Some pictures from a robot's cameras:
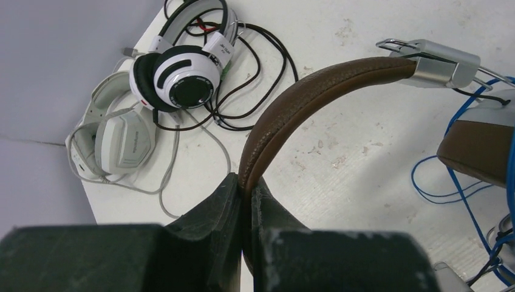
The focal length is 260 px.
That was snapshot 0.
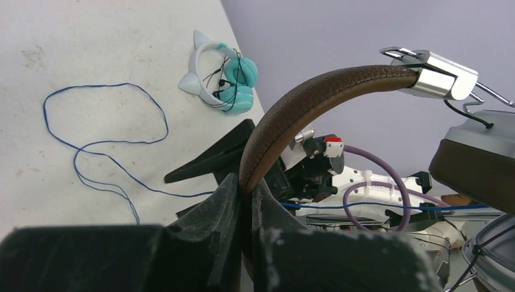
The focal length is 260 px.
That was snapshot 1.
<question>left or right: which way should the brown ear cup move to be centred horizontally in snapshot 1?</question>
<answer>left</answer>
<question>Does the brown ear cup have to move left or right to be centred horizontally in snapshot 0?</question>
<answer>left</answer>
